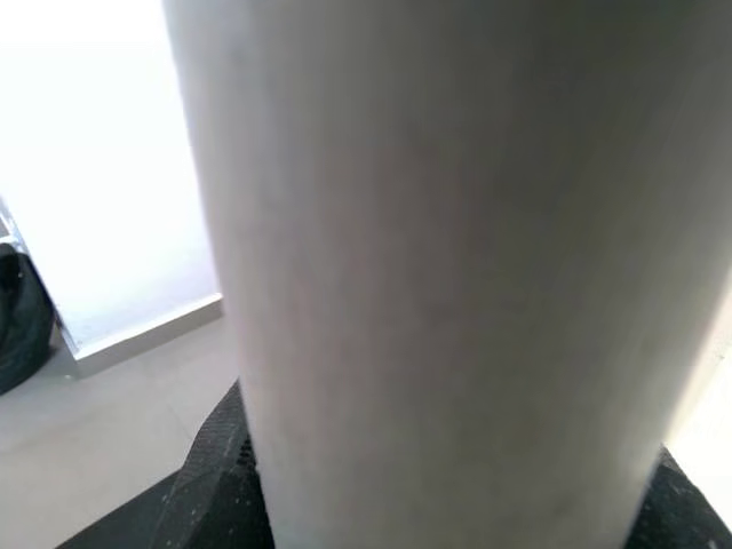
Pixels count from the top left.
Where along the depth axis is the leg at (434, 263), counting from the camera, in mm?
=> 40
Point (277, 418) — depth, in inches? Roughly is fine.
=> 2
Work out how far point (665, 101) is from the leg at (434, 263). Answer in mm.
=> 22
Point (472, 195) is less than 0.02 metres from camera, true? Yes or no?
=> No
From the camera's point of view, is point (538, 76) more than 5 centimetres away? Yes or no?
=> No
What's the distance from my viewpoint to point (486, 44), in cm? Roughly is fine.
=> 3
